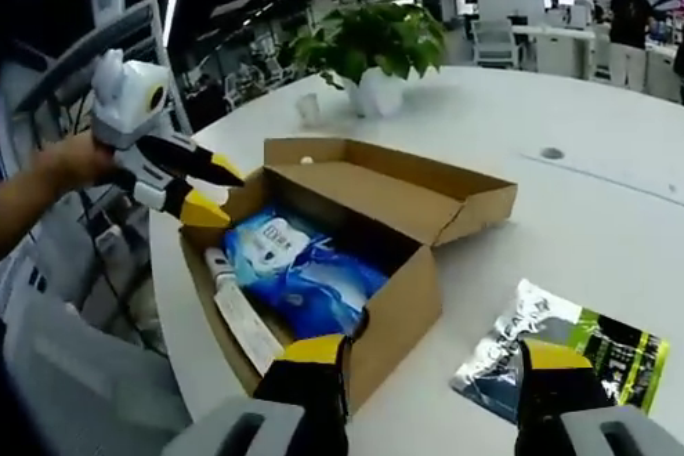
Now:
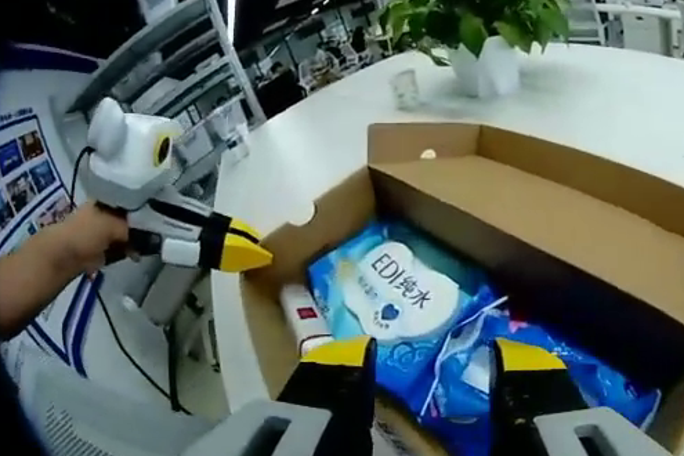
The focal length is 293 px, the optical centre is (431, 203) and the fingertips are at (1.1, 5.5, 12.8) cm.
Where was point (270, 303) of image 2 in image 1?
[198, 256]
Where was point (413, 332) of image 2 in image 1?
[281, 264]
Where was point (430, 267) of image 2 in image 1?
[296, 229]
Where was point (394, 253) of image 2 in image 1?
[277, 224]
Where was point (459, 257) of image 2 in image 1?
[316, 223]
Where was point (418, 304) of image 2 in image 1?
[285, 250]
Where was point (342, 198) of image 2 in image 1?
[246, 188]
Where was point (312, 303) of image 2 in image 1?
[224, 257]
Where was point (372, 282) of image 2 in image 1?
[262, 242]
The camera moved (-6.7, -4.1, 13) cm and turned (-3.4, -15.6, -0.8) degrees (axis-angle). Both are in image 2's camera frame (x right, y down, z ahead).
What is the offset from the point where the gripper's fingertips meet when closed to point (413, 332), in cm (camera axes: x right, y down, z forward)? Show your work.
Match in image 1: (281, 264)
Lens distortion: large, but it mostly cancels out here
Corrected for the turn = (281, 264) rotated by (3.4, 15.6, 0.8) degrees = (372, 240)
Disparity in y = 240 - 332 = -92 px
Pixels from centre = 240 - 203 = 37 px
Depth = (focal length × move down - pixels from centre × move ahead) / disparity = (293 × (-4.1) - 37 × 13) / (-92) = (-1201.3 - 481) / (-92) = -1682.3 / (-92) = 18.3 cm
Right of the camera ≈ -1.2 cm
Down from the camera ≈ 8.6 cm
From the fingertips = (right, down, depth) - fingertips = (-1.2, 8.6, 18.3) - (1.1, 5.5, 12.8) = (-2.3, 3.1, 5.5) cm
If I closed now, would that point be between the fingertips? no
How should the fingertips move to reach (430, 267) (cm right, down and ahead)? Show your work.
Match in image 1: (296, 229)
Lens distortion: small
Corrected for the turn = (296, 229) rotated by (3.4, 15.6, 0.8) degrees = (384, 209)
Disparity in y = 209 - 267 = -58 px
Pixels from centre = 209 - 203 = 6 px
Depth = (focal length × move down - pixels from centre × move ahead) / disparity = (293 × (-4.1) - 6 × 13) / (-58) = (-1201.3 - 78) / (-58) = -1279.3 / (-58) = 22.1 cm
Right of the camera = (x - centre x) × depth / focal length = (430 - 431) × 22.1 / 293 = -0.1 cm
Down from the camera = (y - centre y) × depth / focal length = (267 - 203) × 22.1 / 293 = 4.8 cm
From the fingertips = (right, down, depth) - fingertips = (-0.1, 4.8, 22.1) - (1.1, 5.5, 12.8) = (-1.2, -0.7, 9.3) cm
If I closed now, would that point be between the fingertips? no
